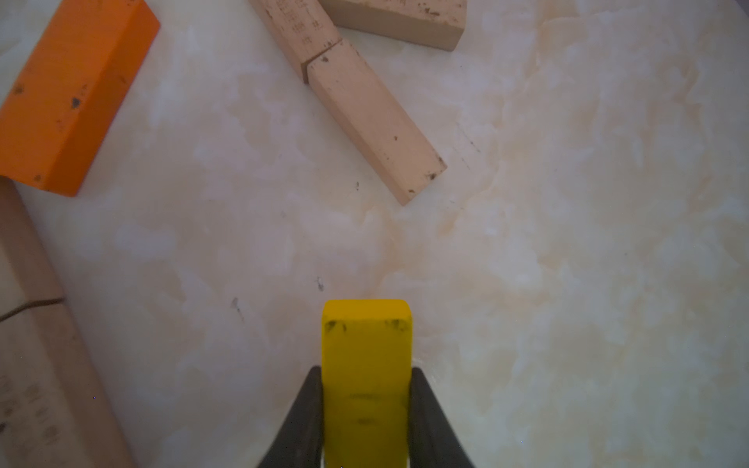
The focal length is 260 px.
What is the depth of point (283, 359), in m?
0.120
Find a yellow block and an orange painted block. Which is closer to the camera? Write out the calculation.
Yellow block: at (365, 327), depth ≈ 8.2 cm
Orange painted block: at (71, 86), depth ≈ 11.0 cm
Comparison: 8.2 < 11.0
Closer: yellow block
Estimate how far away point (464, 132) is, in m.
0.142
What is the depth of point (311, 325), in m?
0.123
